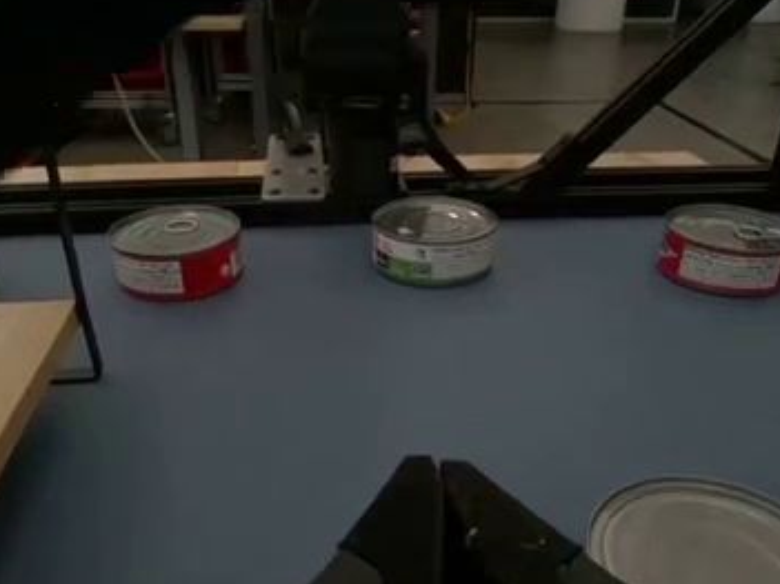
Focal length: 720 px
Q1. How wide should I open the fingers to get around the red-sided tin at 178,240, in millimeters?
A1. 76 mm.

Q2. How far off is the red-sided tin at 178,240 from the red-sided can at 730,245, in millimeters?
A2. 348 mm.

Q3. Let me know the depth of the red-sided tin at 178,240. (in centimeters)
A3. 45.4 cm.

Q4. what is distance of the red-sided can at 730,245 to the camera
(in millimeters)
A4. 453 mm.

